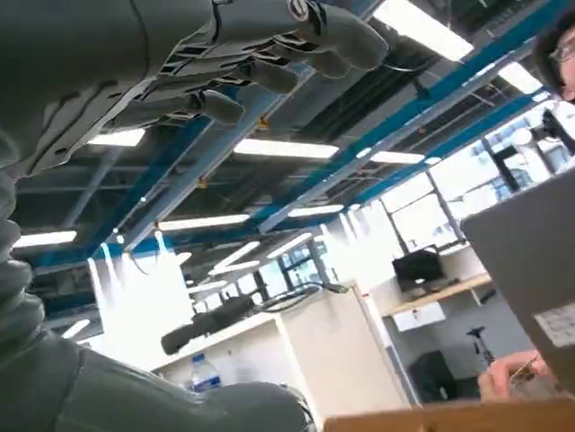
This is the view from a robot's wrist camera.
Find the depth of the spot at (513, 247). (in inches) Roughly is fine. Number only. 12
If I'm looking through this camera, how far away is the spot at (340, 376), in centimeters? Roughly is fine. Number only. 58
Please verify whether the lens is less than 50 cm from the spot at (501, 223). yep
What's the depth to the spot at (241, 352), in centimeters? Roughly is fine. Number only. 90
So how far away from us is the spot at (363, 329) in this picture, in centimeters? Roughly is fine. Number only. 65
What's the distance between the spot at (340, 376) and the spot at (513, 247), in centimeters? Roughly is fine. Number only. 37
